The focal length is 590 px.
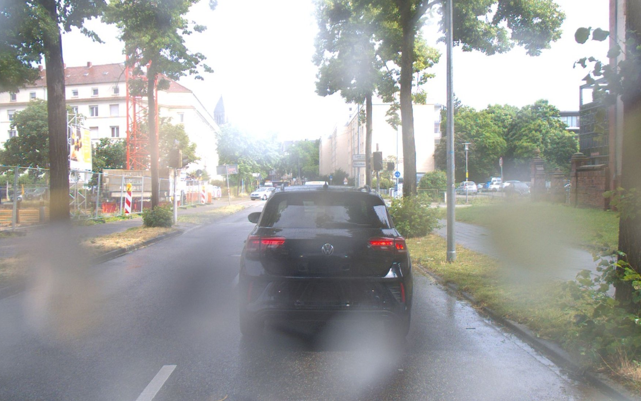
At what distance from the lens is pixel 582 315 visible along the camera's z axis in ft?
17.5

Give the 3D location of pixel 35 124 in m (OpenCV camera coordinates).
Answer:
(-28.66, -7.31, 59.06)

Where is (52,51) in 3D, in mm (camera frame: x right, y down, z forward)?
(-5854, -3103, 12816)

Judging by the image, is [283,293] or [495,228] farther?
[495,228]

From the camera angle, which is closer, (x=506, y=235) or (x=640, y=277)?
(x=640, y=277)

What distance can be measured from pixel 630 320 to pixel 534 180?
3573 cm

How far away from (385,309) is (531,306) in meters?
2.40

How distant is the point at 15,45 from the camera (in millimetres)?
11269

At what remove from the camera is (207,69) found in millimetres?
18173

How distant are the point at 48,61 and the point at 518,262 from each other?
10.7 m

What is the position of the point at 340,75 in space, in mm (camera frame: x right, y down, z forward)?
(990, -5979, 29401)

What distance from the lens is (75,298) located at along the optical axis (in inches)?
502

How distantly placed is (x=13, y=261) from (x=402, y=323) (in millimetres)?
8934

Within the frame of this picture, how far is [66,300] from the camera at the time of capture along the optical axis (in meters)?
12.7

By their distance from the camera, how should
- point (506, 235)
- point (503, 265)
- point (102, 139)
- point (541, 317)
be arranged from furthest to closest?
point (102, 139), point (506, 235), point (503, 265), point (541, 317)

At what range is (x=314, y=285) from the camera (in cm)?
534

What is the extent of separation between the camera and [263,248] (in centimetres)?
548

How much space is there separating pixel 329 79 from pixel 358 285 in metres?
25.5

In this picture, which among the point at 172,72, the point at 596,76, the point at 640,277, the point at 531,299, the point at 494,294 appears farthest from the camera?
the point at 172,72

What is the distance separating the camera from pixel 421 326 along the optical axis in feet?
17.9

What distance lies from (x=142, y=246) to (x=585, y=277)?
12957 mm

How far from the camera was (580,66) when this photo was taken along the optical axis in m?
5.40

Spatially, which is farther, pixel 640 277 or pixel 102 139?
pixel 102 139
